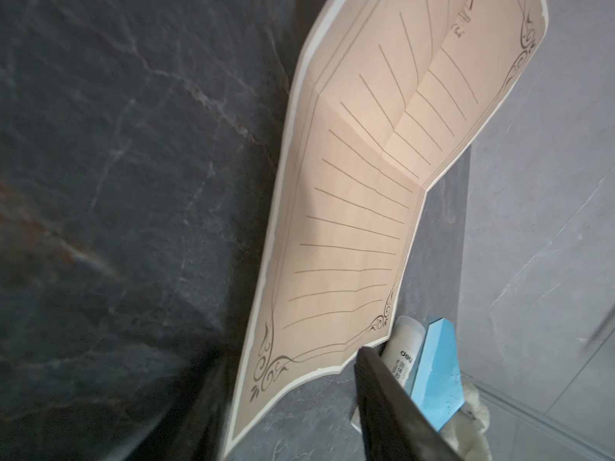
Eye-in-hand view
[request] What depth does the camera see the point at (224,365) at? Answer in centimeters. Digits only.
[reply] 8.6
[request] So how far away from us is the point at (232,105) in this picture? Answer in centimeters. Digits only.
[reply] 7.8
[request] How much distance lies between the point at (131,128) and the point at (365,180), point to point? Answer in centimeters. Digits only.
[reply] 12.0
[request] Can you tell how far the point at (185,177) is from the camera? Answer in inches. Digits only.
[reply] 2.8
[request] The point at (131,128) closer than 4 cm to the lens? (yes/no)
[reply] no
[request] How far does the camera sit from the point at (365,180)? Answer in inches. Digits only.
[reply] 6.0
